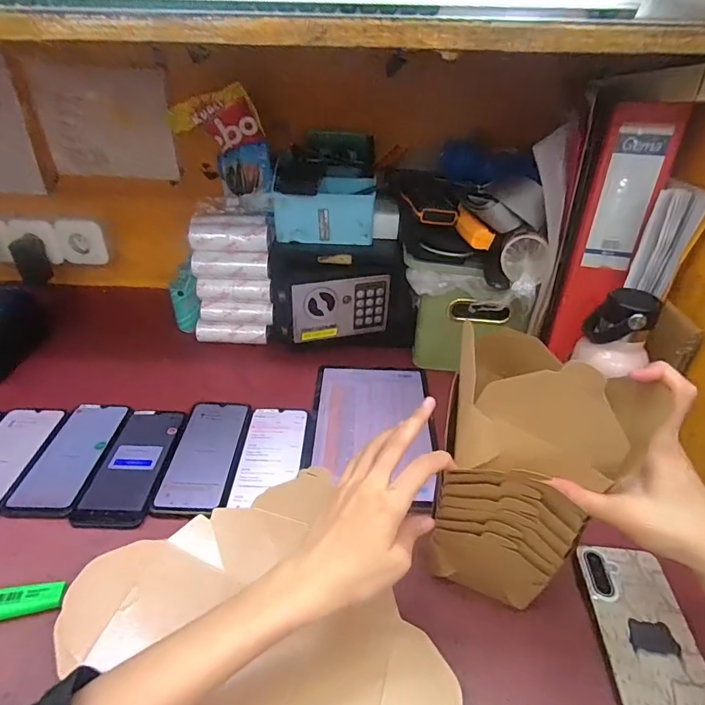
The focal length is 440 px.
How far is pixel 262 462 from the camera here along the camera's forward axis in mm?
530

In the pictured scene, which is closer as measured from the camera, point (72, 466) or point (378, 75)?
point (72, 466)

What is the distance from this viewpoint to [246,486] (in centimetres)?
50.4

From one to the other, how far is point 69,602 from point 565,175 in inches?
24.37

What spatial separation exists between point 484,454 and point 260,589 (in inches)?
7.07

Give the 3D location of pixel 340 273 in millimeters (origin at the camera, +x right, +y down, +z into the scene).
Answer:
(-18, -123, 695)

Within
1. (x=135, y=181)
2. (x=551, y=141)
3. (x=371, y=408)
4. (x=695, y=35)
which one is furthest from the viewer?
(x=135, y=181)

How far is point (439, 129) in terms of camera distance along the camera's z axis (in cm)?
72.8

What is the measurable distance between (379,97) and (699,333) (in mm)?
551

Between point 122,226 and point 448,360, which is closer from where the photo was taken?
point 448,360

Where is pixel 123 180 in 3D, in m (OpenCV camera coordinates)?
(-0.394, -0.294, 0.763)

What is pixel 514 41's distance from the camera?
0.332 m

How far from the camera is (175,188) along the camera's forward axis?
77.6cm

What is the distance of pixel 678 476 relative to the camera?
0.280 m

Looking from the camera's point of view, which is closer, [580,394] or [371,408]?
[580,394]

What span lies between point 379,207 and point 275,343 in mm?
279

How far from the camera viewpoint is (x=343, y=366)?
0.697 meters

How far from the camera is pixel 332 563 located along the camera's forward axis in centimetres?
29.2

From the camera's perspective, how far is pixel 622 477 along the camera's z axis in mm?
291

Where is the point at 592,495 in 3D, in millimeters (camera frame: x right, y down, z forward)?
(159, 95, 295)

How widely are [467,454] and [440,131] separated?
594mm

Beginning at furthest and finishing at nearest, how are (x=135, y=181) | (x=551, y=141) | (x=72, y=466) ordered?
1. (x=135, y=181)
2. (x=72, y=466)
3. (x=551, y=141)

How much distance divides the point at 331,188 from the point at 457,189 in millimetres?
182
